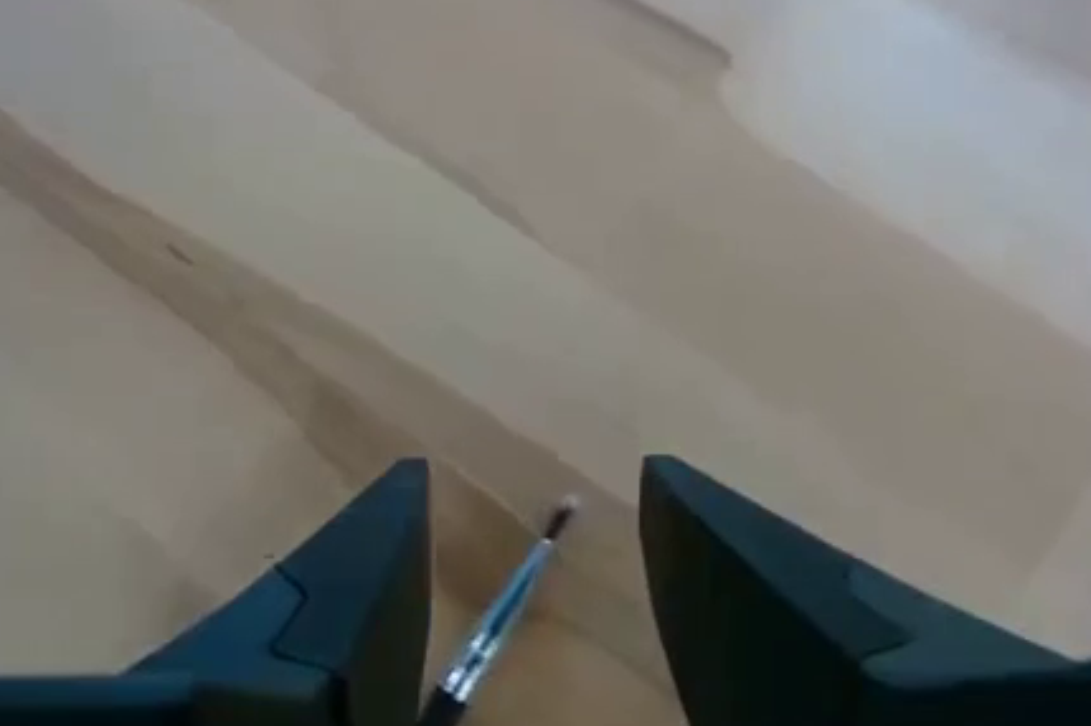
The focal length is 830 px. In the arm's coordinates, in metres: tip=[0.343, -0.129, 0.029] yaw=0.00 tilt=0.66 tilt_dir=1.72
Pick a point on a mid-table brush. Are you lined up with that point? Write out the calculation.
Mid-table brush: pixel (490, 633)
Where the gripper would land, going straight down: (556, 526)
Error right in the image ≈ -0.012 m
Error up in the image ≈ -0.018 m
Image right, in the arm's axes = (cos(yaw), sin(yaw)) = (cos(0.00), sin(0.00)) = (1.000, 0.000)
Image up, in the arm's axes = (-sin(yaw), cos(yaw)) = (0.000, 1.000)
Move = error right × image right + error up × image up = -0.012 × (1.000, 0.000) + (-0.018) × (0.000, 1.000) = (-0.012, -0.018) m
Target = tip + move = (0.343, -0.129) + (-0.012, -0.018) = (0.331, -0.147) m
Distance to move = √((-0.012)² + (-0.018)²) = 0.022 m
Lined up (within 0.02 m)? 0.022 ≥ 0.02, so no
